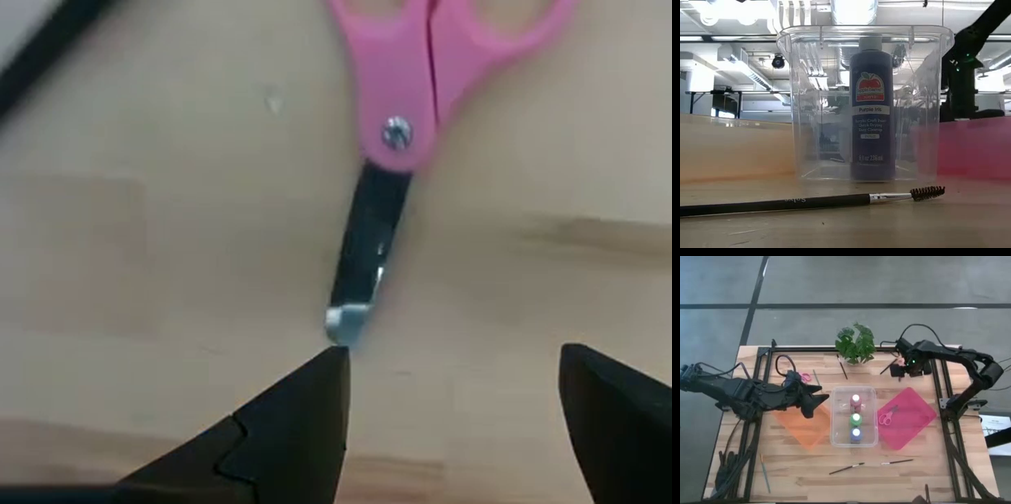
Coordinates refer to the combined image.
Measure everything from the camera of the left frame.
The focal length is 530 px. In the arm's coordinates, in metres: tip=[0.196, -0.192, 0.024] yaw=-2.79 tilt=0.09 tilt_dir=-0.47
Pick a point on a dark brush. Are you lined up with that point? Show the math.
Dark brush: at (28, 75)
Where the gripper would land: (462, 315)
Offset right in the picture ≈ -0.104 m
Offset up in the picture ≈ 0.059 m
Picture right, in the arm's axes = (cos(yaw), sin(yaw)) = (cos(-2.79), sin(-2.79)) = (-0.939, -0.344)
Picture up, in the arm's axes = (-sin(yaw), cos(yaw)) = (0.344, -0.939)
Move = offset right × picture right + offset up × picture up = -0.104 × (-0.939, -0.344) + 0.059 × (0.344, -0.939) = (0.118, -0.020) m
New position = tip + move = (0.196, -0.192) + (0.118, -0.020) = (0.314, -0.212) m
Distance to move = √(0.118² + (-0.020)²) = 0.120 m
Lined up (within 0.02 m)? 0.120 ≥ 0.02, so no
